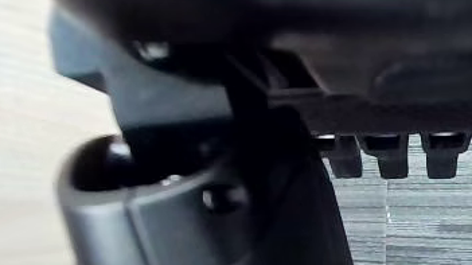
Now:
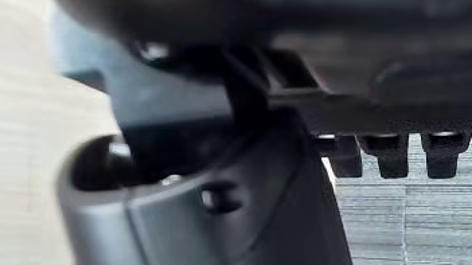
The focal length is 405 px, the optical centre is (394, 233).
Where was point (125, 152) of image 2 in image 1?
on the gripper
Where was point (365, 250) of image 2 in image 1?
[350, 214]
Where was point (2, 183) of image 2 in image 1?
out of view
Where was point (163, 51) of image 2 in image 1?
on the gripper
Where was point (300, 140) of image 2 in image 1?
on the gripper
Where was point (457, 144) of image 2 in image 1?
on the gripper
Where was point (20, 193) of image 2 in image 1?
out of view
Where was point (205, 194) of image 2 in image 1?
on the gripper
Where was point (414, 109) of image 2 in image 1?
on the gripper
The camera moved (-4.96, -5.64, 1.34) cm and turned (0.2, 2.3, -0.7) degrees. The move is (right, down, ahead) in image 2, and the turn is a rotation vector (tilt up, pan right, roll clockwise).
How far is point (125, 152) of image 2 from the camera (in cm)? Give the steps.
Match in image 1: it moves with the camera, so can't triangulate
Depth by eye ~ 5.0 cm
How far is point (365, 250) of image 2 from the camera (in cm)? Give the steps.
Match in image 1: (350, 214)
Lens distortion: small
Without the rotation = (350, 214) rotated by (-0.2, -2.3, 0.7) degrees = (334, 215)
Shift in y = 215 - 250 = -35 px
Pixels from centre = 215 - 233 = -18 px
Depth = (focal length * move down - pixels from centre * move ahead) / shift = (405 * (-5.64) - (-18) * 1.34) / (-35) = (-2284.2 - (-24.12)) / (-35) = -2260.08 / (-35) = 64.6 cm
